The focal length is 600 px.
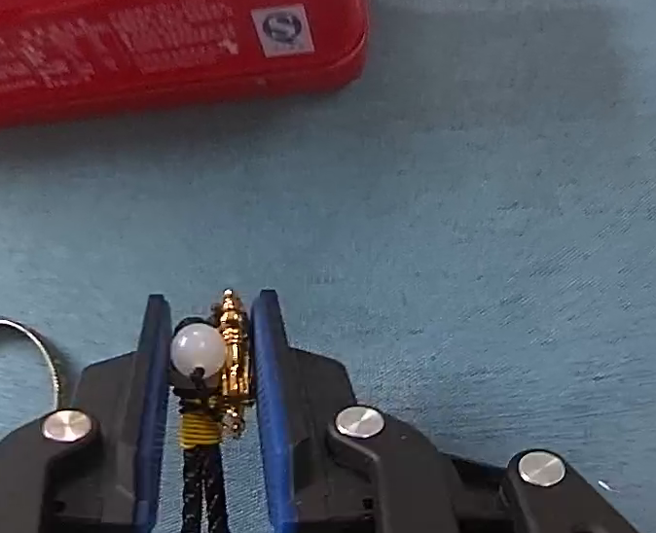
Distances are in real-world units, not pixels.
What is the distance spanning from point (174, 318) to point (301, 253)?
40 millimetres

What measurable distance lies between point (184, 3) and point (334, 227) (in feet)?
0.249

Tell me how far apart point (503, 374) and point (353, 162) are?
0.076 metres

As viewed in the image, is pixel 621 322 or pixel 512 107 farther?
pixel 512 107

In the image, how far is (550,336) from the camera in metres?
0.152

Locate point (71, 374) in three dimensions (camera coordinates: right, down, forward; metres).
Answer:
(-0.073, 0.034, 0.163)

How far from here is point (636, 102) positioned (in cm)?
17.0

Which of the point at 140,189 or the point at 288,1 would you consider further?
the point at 140,189

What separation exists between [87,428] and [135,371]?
0.054ft

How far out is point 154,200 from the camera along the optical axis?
181 millimetres

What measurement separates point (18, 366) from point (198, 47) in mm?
114

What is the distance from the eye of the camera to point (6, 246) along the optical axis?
0.182 m

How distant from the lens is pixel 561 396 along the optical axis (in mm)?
146

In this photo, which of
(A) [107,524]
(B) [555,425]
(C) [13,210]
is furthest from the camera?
(C) [13,210]

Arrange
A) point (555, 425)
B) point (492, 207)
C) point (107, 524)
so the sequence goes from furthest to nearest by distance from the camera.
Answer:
point (492, 207) > point (555, 425) > point (107, 524)

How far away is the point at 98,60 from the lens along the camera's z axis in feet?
0.553

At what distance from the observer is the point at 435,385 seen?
0.152 metres

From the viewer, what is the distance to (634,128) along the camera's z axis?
0.549ft

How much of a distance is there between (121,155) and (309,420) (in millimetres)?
137

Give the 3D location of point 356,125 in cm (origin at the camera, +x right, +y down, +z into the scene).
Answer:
(0.9, -4.3, 18.1)

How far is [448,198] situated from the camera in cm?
16.9

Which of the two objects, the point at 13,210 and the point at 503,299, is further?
the point at 13,210

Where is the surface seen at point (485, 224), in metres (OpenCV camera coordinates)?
(0.045, -0.011, 0.165)
